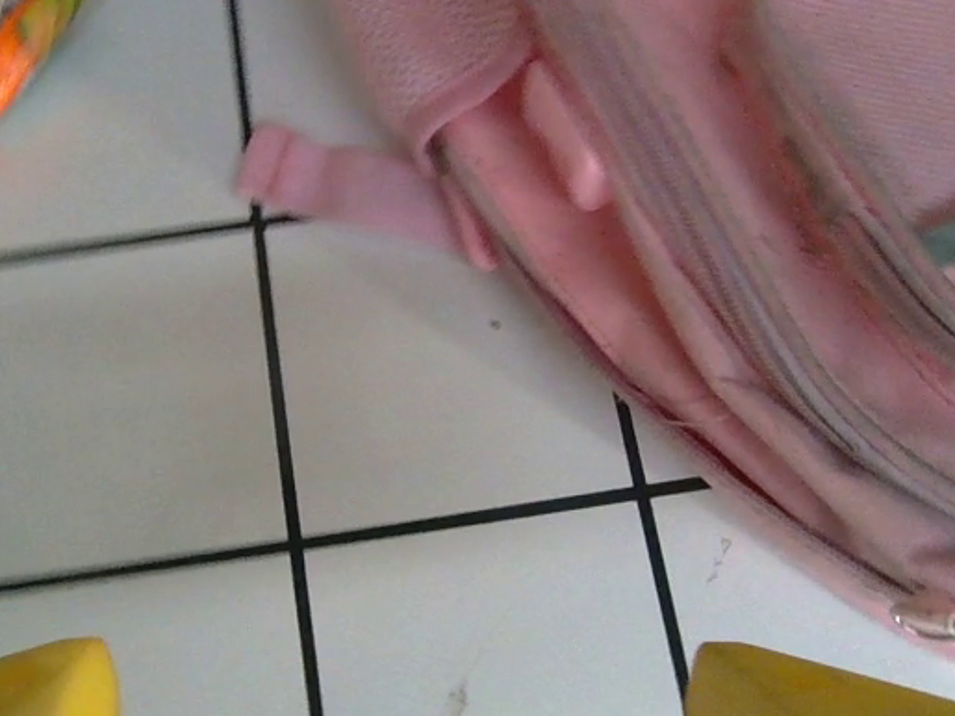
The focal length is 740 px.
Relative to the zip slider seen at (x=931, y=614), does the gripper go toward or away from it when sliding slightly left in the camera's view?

away from

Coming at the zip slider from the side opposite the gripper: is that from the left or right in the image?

right

